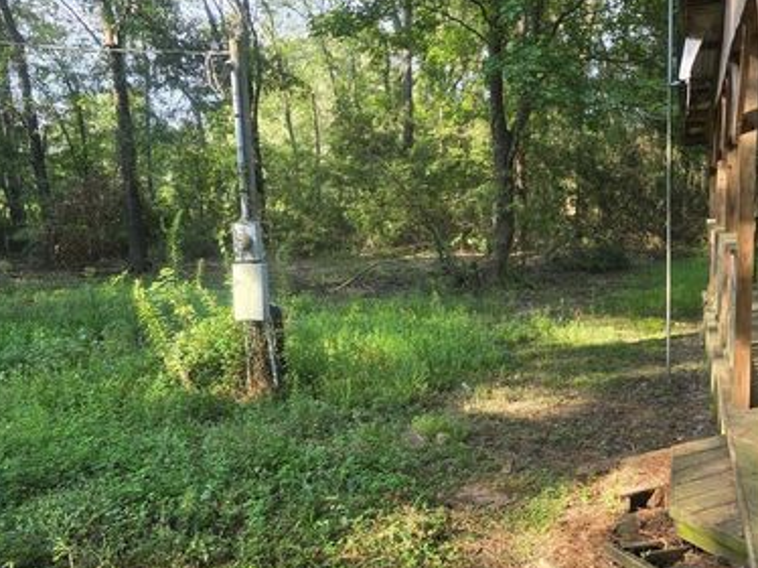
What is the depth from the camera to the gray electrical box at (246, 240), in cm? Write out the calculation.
Edge pixels: (248, 220), (248, 261)
Actual size across the line of sight ≈ 36.7 cm
Size in pixels = 261 - 220 = 41 px
Focal length ≈ 700 px
Distance = focal length · actual size / size in pixels = 700 · 36.7 / 41 = 626.6 cm
